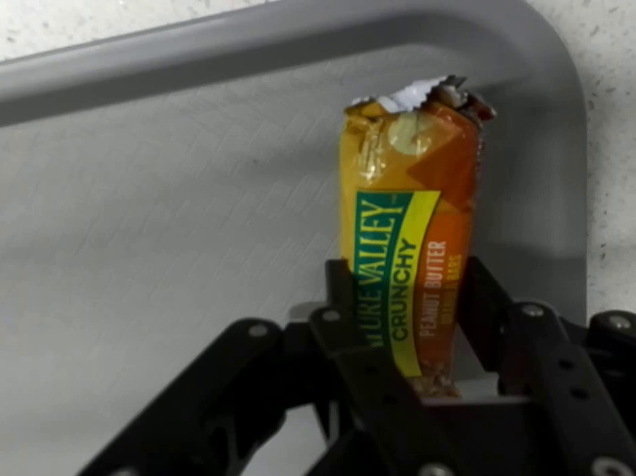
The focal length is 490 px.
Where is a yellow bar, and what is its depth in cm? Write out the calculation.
Position in the image: (414, 222)
Endpoints: (341, 222), (470, 240)
Size in the image = sqrt((470 - 341)^2 + (240 - 222)^2) = 130 px
True size ≈ 3.9 cm
Depth = focal length * true size / size in the image = 490 * 3.9 / 130 = 14.7 cm
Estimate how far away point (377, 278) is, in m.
0.15
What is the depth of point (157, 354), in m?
0.22
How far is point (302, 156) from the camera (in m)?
0.18
